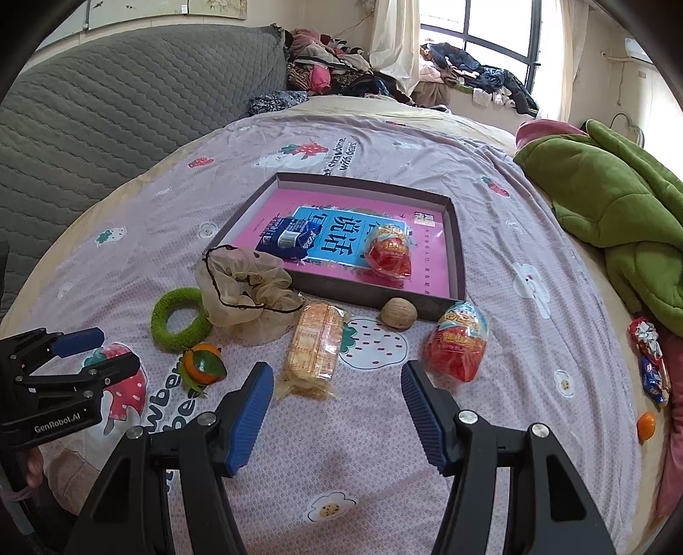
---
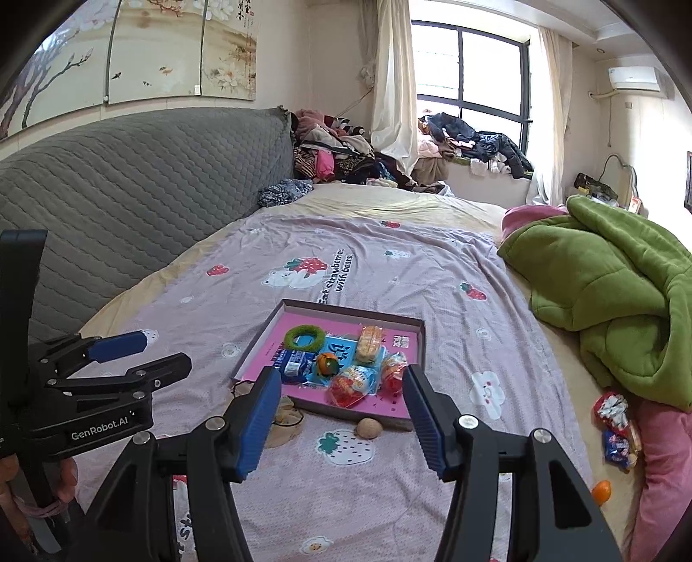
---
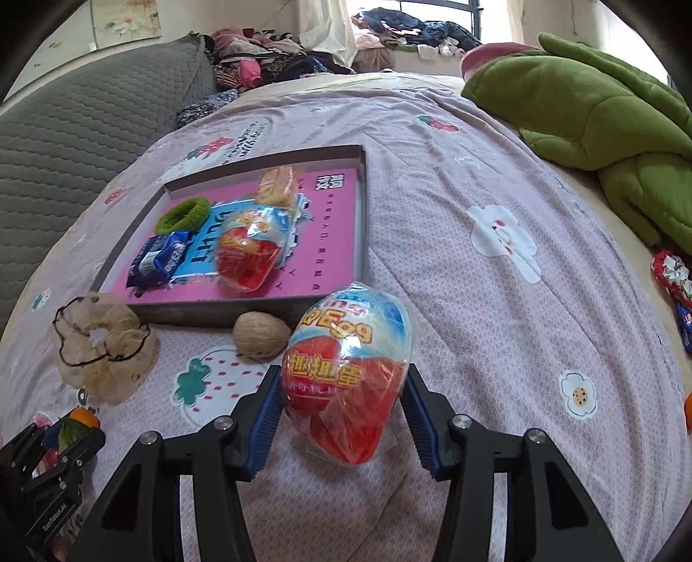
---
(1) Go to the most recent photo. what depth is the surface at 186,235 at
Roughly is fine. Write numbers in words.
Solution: two hundred thirty-four millimetres
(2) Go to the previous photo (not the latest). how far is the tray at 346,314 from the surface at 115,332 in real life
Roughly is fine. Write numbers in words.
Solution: five hundred seventy-four millimetres
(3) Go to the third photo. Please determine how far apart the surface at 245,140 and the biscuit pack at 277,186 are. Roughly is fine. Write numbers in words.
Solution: two hundred ninety-eight millimetres
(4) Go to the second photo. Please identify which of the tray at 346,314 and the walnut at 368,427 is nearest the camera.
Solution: the walnut
